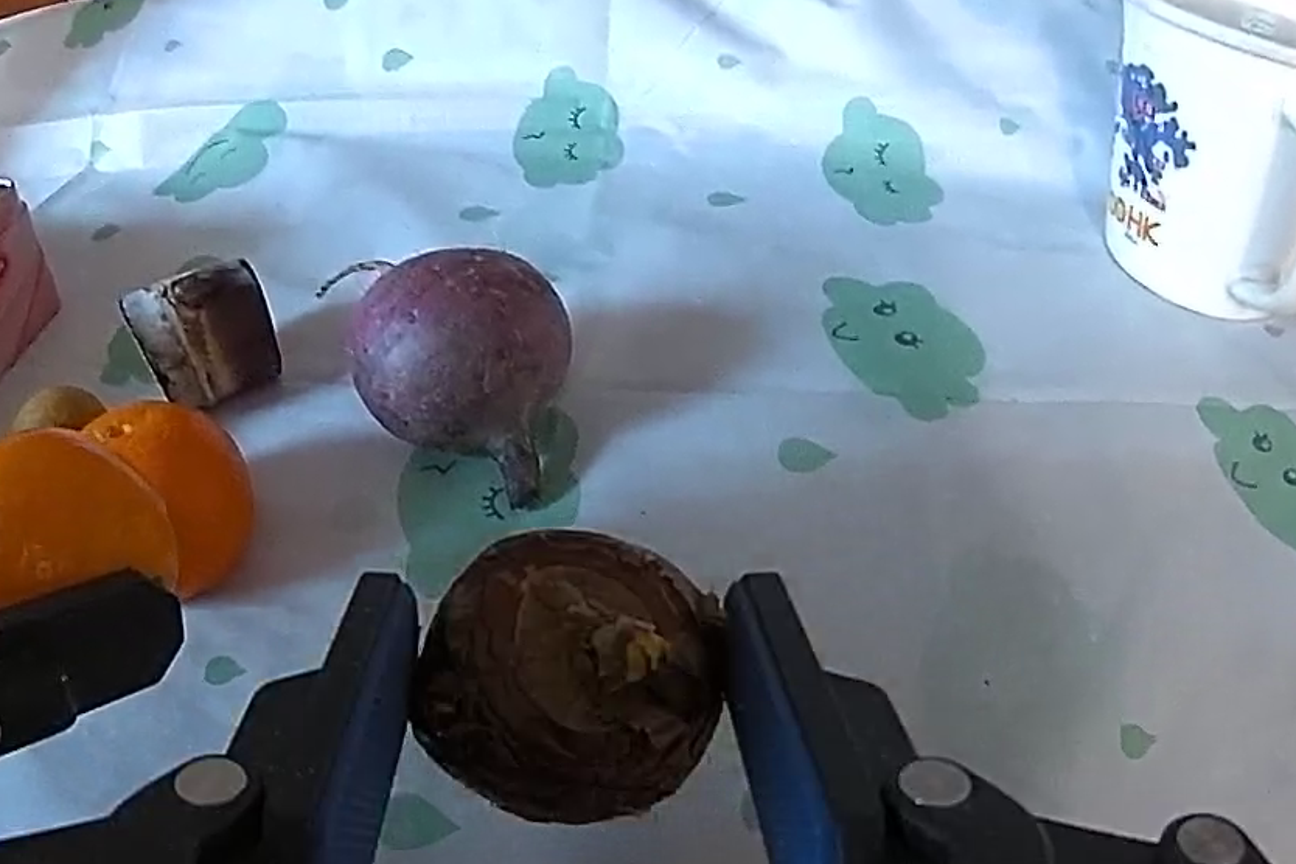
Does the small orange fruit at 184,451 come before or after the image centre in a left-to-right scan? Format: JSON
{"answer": "before"}
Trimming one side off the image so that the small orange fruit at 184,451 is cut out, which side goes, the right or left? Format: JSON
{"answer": "left"}
